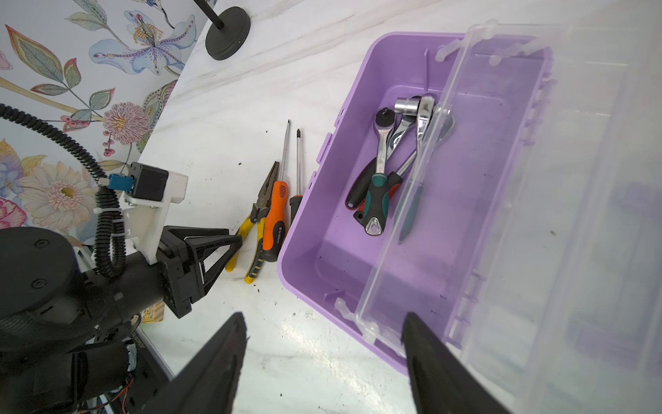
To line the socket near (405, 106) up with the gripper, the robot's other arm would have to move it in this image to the left.
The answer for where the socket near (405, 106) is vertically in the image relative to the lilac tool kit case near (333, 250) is up.
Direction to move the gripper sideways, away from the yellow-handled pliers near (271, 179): right.
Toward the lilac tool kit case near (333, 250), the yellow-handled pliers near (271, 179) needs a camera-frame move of 0.089 meters to the right, 0.086 meters down and 0.057 meters back.
